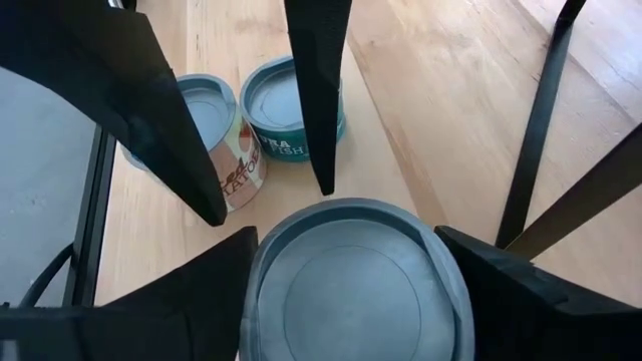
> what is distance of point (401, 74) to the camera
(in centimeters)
23.7
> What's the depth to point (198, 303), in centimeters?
6.3
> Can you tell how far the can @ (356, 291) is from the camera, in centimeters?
8.7
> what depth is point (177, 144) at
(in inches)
3.7
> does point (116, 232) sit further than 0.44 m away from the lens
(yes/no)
No.
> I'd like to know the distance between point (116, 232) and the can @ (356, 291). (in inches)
7.3
